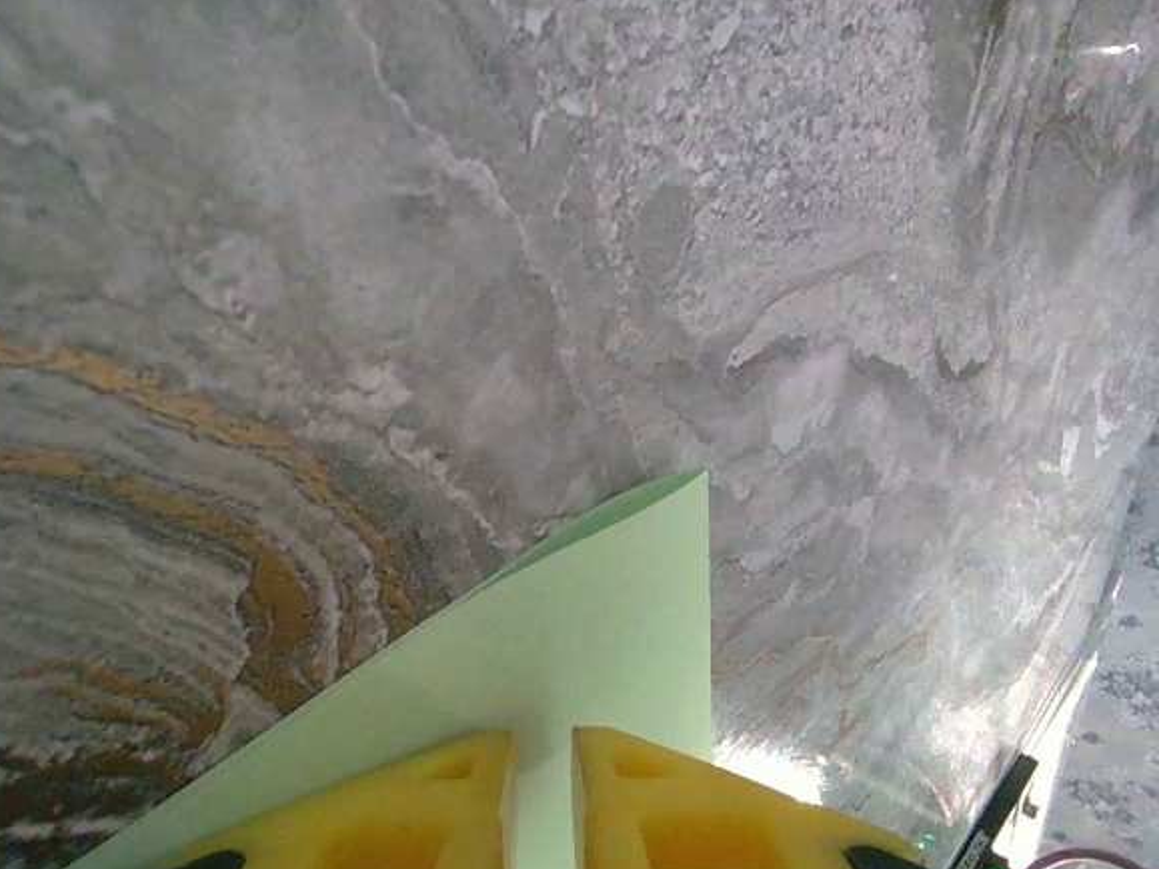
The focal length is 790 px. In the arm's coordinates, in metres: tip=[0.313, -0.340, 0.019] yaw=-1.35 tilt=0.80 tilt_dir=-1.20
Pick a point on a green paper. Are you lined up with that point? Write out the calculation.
Green paper: pixel (587, 633)
Going straight down, the gripper lands at: (524, 760)
Error right in the picture ≈ 0.011 m
Error up in the picture ≈ 0.013 m
Picture right, in the arm's axes = (cos(yaw), sin(yaw)) = (cos(-1.35), sin(-1.35)) = (0.219, -0.976)
Picture up, in the arm's axes = (-sin(yaw), cos(yaw)) = (0.976, 0.219)
Move = error right × picture right + error up × picture up = 0.011 × (0.219, -0.976) + 0.013 × (0.976, 0.219) = (0.015, -0.008) m
Goal = tip + move = (0.313, -0.340) + (0.015, -0.008) = (0.328, -0.348) m
Length of the move = √(0.015² + (-0.008)²) = 0.017 m
Lined up (within 0.02 m)? 0.017 < 0.02, so yes
